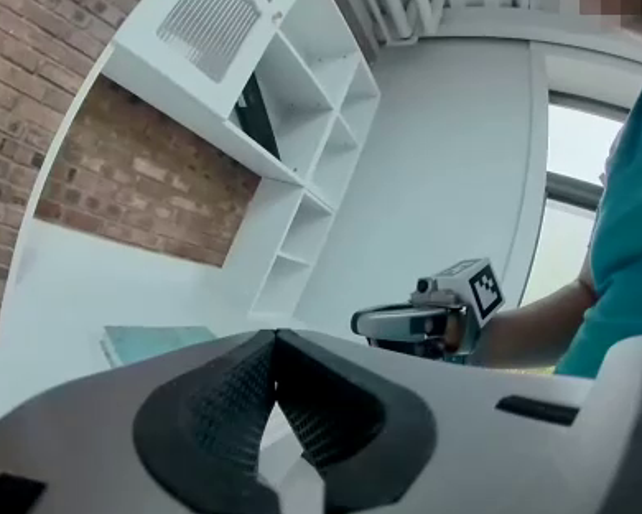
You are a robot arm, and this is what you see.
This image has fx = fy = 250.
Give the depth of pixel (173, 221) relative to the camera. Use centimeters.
78
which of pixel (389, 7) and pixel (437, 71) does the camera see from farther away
pixel (437, 71)
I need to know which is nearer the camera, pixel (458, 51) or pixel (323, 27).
pixel (323, 27)
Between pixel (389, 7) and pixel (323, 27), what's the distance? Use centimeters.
68
